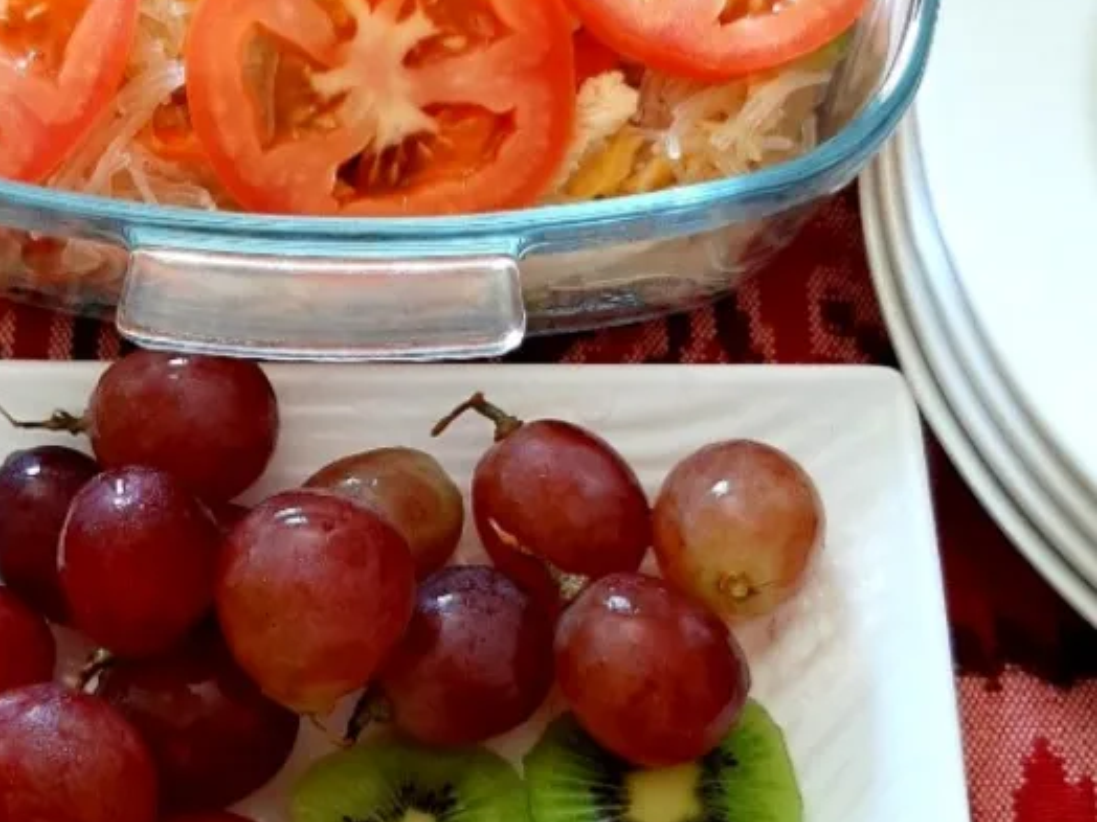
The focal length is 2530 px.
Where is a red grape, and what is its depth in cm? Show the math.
Pixel: (557, 507)
Endpoints: (469, 402), (614, 572)
Size in pixels = sqrt((614 - 469)^2 + (572 - 402)^2) = 223 px
Actual size: about 3.5 cm
Depth = focal length * actual size / size in pixels = 2530 * 3.5 / 223 = 39.7 cm
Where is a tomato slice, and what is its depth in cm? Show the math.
Pixel: (379, 57)
Endpoints: (187, 47), (570, 70)
Size in pixels = sqrt((570 - 187)^2 + (70 - 47)^2) = 384 px
Actual size: about 6.1 cm
Depth = focal length * actual size / size in pixels = 2530 * 6.1 / 384 = 40.2 cm
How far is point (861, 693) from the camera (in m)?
0.400
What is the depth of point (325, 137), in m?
0.402
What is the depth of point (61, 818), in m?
0.365
